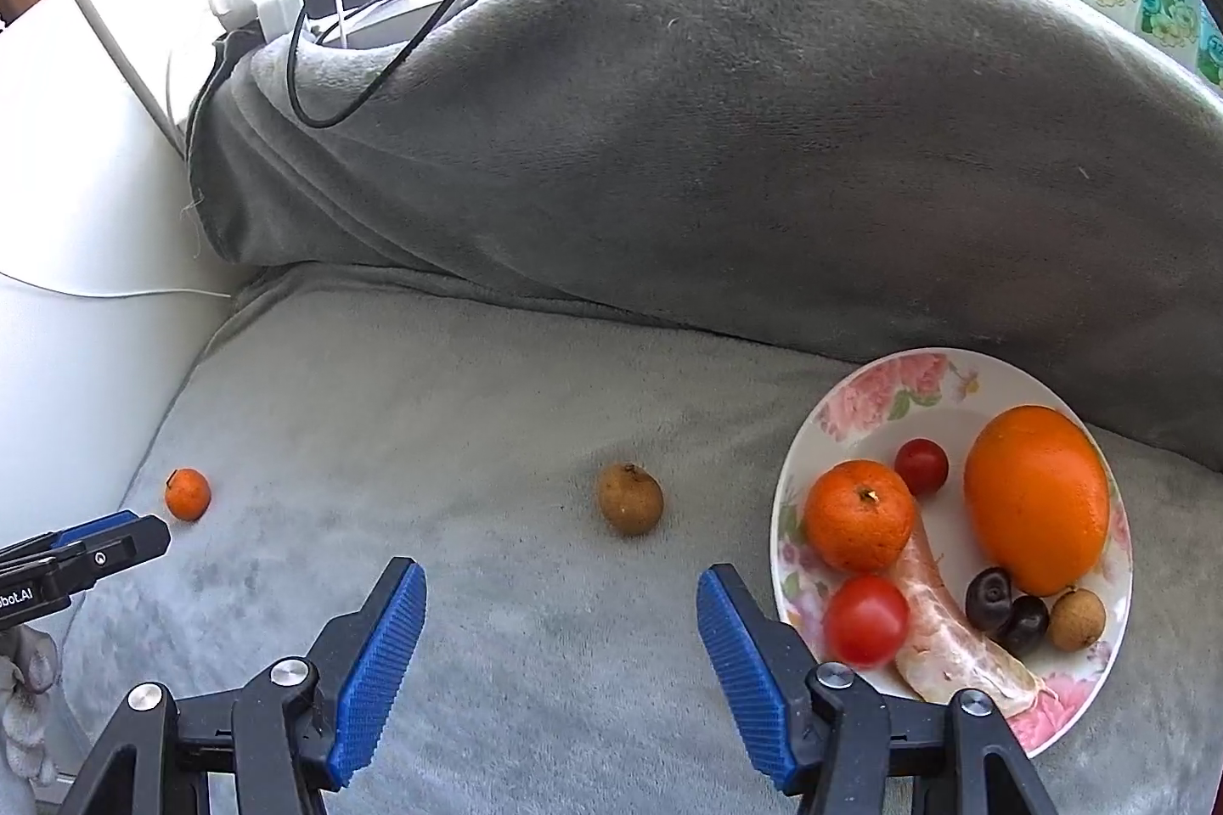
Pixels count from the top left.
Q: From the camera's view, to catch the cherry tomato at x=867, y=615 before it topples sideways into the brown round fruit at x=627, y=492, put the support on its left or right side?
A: left
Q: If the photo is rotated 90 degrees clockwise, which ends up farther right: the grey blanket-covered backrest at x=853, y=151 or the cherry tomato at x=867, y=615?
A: the grey blanket-covered backrest
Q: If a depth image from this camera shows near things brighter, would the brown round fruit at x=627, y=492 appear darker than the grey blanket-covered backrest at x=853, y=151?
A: yes
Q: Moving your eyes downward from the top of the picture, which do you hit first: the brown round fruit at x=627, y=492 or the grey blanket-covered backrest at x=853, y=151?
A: the grey blanket-covered backrest
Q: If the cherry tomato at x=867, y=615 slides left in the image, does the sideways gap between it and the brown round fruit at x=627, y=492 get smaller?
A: yes
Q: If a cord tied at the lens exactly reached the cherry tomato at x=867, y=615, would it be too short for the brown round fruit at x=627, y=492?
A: yes
